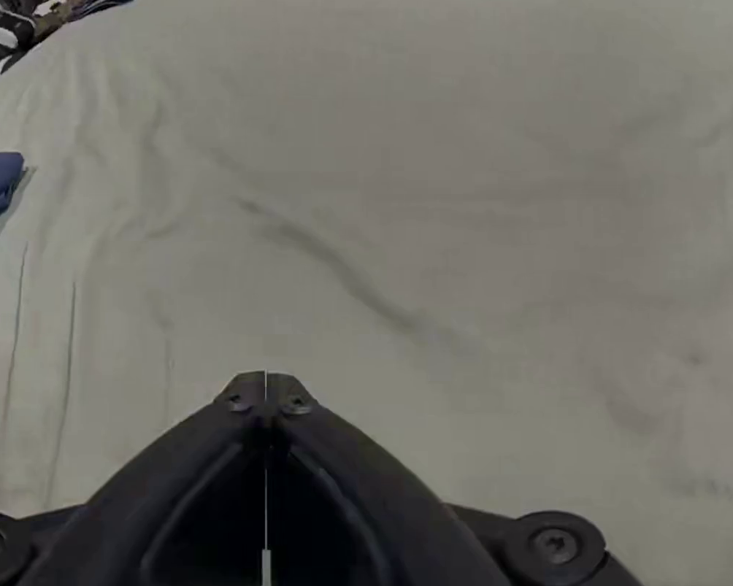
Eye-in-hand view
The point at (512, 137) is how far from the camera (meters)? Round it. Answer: 0.26 m
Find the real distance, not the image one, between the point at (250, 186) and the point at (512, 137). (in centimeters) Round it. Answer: 18 cm
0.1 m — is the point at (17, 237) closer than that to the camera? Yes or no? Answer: no
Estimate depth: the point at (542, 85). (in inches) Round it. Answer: 11 in
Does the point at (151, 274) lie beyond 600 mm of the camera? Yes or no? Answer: no
